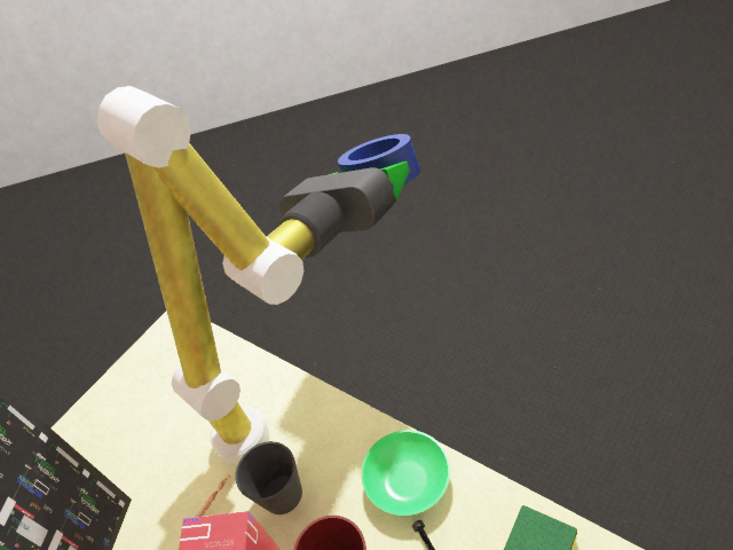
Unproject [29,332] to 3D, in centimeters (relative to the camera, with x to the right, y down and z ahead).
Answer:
(-120.5, 20.7, 231.0)

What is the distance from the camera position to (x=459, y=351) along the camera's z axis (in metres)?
1.904

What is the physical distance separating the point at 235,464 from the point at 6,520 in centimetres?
36.9

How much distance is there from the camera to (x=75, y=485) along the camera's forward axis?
0.651m

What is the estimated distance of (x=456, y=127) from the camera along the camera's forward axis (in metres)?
2.602

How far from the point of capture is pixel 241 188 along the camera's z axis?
2.619 meters

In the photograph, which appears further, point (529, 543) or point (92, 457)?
point (92, 457)

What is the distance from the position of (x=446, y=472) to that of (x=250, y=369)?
1.174 feet

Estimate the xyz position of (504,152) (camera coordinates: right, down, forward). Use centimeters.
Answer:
(51.6, -45.6, 244.4)

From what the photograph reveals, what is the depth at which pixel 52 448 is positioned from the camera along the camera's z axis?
62.1 cm

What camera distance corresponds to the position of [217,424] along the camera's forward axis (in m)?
0.855

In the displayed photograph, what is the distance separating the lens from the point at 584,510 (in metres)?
1.543

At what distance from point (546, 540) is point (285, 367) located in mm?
454

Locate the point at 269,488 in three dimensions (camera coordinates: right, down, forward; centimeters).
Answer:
(-13.0, 28.8, 87.5)

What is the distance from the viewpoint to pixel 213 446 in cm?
90.2

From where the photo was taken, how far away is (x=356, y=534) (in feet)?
2.445

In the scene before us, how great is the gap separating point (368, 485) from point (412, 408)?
0.990 meters

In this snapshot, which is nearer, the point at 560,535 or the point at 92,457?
the point at 560,535

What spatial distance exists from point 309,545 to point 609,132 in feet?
6.834

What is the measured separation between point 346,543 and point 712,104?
2.266m
